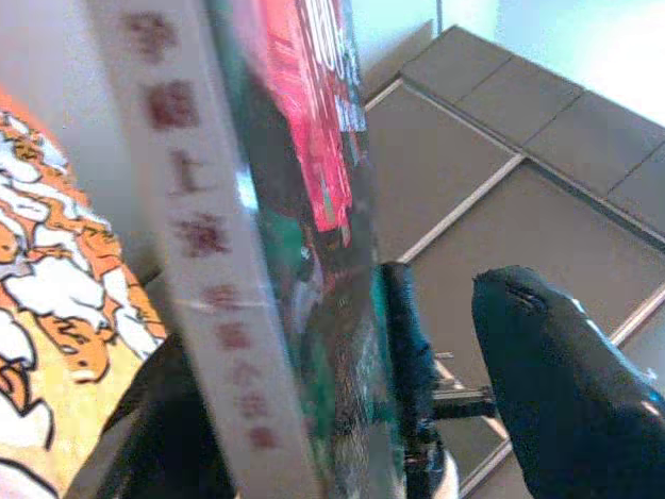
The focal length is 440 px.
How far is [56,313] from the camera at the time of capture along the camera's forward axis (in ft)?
1.854

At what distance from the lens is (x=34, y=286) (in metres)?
0.567

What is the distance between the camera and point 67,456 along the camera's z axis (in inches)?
16.04

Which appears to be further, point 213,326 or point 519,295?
point 519,295

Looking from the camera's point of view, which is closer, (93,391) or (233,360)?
(233,360)

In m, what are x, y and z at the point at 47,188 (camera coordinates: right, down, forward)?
(-0.553, -0.118, 0.845)

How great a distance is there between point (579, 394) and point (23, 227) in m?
0.788

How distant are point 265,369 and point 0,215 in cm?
75.1

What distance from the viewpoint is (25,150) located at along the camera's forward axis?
2.895 feet

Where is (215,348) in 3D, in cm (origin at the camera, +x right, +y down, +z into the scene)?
(-1.4, 1.2, 5.2)

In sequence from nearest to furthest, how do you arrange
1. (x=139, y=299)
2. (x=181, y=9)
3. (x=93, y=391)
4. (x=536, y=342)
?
(x=181, y=9) → (x=536, y=342) → (x=93, y=391) → (x=139, y=299)

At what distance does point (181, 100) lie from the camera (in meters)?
0.047

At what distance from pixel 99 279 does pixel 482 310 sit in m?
0.787

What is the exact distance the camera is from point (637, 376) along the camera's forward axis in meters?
0.060

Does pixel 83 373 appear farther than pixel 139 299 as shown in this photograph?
No

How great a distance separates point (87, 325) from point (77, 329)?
0.097 ft

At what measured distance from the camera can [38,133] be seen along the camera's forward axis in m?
1.033

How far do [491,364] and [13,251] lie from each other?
68.2 centimetres

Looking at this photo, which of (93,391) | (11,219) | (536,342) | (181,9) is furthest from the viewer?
(11,219)

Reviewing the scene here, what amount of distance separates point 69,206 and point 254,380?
964 mm

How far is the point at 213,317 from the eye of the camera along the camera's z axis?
52 millimetres

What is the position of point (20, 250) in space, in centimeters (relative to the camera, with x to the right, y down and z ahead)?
(-43.4, 0.1, 60.7)

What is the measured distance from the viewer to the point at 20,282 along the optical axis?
1.802 ft
